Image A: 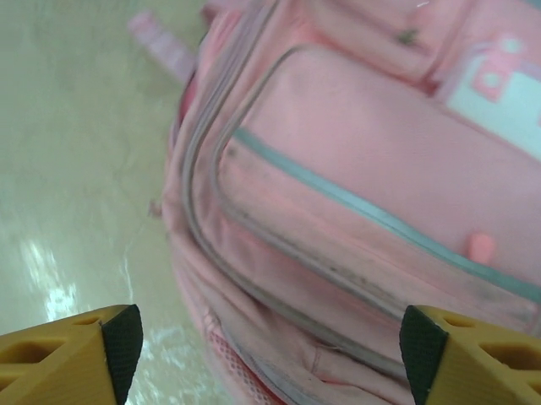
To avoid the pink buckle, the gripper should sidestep left.
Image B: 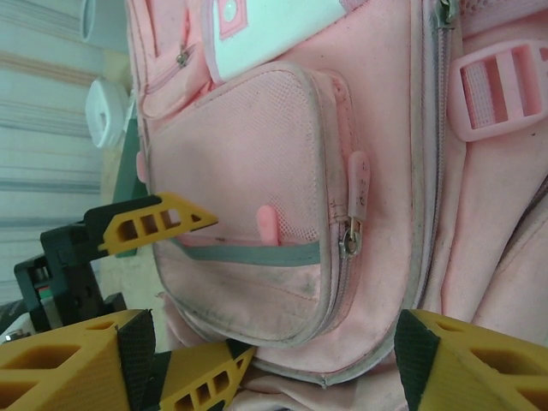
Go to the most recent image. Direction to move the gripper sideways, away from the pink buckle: left.
